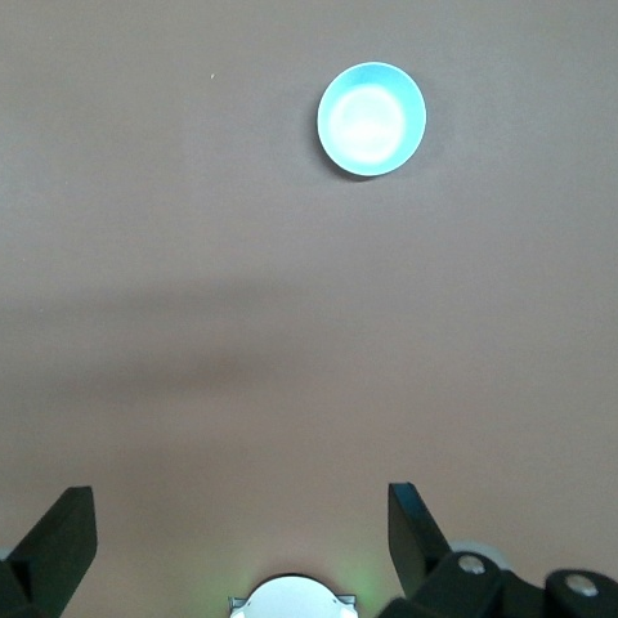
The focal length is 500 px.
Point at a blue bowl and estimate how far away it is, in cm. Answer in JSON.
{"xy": [372, 108], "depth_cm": 58.3}
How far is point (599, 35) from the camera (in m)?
0.554
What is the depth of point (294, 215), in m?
0.613
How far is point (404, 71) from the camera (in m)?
0.574
